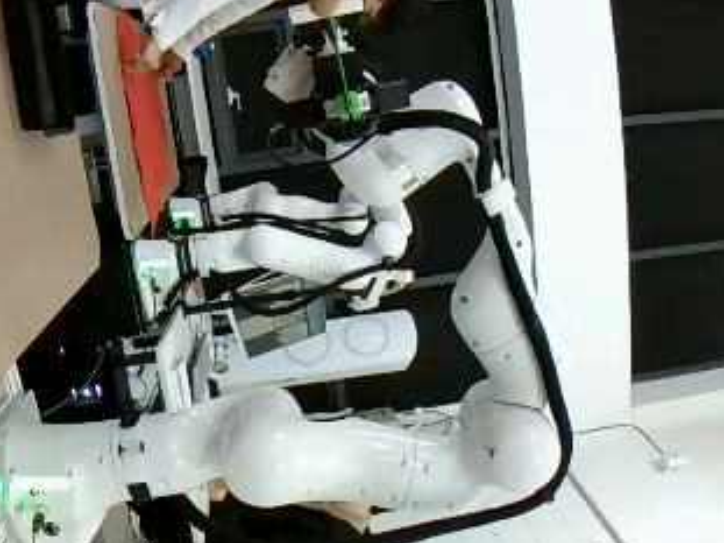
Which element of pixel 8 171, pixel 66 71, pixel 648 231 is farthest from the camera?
pixel 648 231

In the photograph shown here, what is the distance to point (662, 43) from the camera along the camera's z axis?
515.8cm

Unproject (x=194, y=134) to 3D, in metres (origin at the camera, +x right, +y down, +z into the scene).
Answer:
(-0.858, -0.717, 4.268)

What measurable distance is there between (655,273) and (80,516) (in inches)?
202.19

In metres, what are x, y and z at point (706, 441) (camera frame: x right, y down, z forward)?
(2.227, 1.055, 5.049)

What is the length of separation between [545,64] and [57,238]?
4392 mm

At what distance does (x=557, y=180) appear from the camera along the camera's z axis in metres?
5.09

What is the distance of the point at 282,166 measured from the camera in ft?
16.65

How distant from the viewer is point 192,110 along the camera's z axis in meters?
4.28

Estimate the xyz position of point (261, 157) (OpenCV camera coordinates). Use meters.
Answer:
(-0.615, -0.712, 5.182)

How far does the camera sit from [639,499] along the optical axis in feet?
14.97

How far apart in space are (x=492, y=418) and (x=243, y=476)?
32.0 cm

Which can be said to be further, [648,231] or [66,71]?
[648,231]

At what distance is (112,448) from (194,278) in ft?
4.76

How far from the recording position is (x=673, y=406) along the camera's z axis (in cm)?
557.5

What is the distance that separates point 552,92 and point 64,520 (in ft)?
14.65

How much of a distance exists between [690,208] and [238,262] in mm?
4164

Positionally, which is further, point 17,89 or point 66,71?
point 66,71

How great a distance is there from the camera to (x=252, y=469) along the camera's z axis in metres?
0.99

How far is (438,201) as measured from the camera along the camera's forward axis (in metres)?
5.38

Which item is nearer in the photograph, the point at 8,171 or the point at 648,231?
the point at 8,171

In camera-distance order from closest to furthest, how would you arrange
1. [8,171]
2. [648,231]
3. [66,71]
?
[8,171]
[66,71]
[648,231]

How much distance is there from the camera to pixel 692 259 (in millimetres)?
5572
